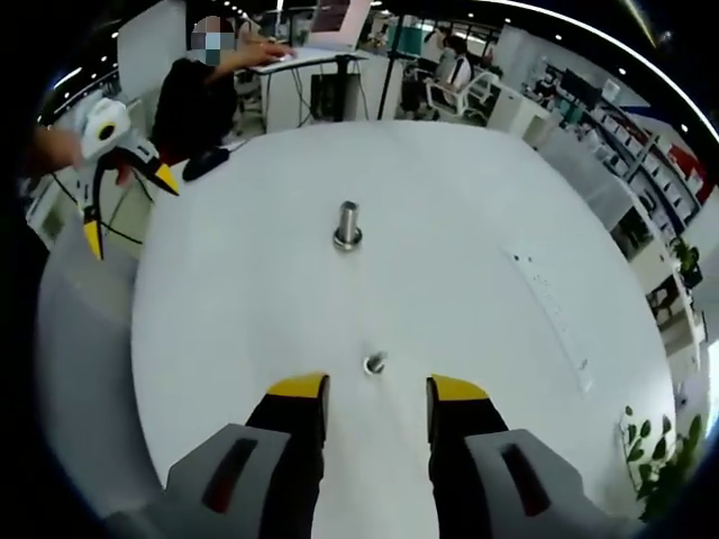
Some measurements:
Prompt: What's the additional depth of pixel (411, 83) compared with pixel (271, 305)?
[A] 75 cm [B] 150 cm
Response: B

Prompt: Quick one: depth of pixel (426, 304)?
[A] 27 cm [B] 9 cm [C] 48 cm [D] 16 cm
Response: A

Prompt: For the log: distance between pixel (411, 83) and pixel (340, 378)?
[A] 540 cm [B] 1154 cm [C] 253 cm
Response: C

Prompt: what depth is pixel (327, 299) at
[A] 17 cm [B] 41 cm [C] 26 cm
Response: C

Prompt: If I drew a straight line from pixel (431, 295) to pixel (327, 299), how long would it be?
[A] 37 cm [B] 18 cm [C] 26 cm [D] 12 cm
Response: D

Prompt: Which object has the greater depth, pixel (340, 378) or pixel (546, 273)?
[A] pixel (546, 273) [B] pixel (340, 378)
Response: A

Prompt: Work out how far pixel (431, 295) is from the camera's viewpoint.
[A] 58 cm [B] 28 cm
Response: B

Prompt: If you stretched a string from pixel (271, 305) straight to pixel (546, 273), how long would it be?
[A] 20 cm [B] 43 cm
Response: B

